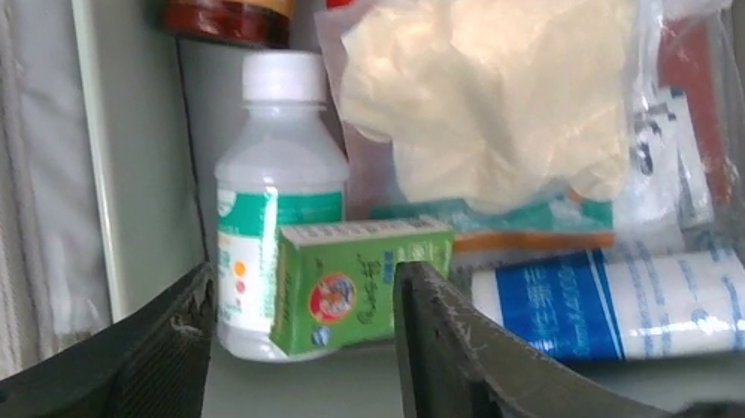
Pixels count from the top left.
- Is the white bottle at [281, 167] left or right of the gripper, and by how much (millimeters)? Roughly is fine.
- left by 14mm
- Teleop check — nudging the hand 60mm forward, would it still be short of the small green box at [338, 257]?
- no
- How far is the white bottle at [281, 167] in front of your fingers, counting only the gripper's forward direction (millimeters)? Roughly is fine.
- 56mm
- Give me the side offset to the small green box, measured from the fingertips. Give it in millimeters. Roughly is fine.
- right by 4mm
